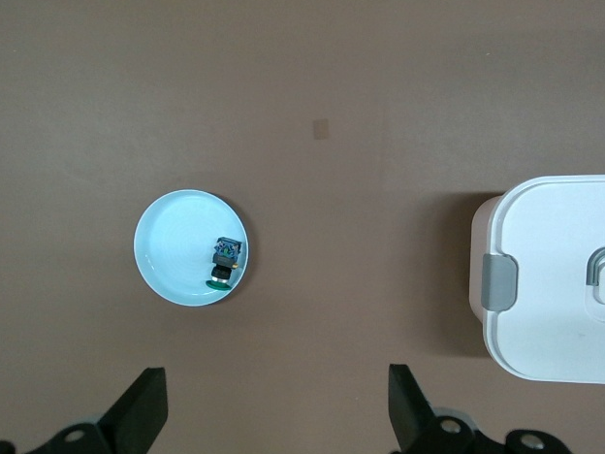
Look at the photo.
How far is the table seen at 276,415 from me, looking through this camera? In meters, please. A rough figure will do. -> Close to 0.62m.
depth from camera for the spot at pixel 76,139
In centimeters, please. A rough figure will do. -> Looks like 61cm.
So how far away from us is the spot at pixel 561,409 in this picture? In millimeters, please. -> Looks like 578mm.
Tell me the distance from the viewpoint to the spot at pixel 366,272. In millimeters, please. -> It's roughly 586mm from the lens.
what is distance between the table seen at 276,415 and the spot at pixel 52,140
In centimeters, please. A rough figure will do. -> About 58cm.
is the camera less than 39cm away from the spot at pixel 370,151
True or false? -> False
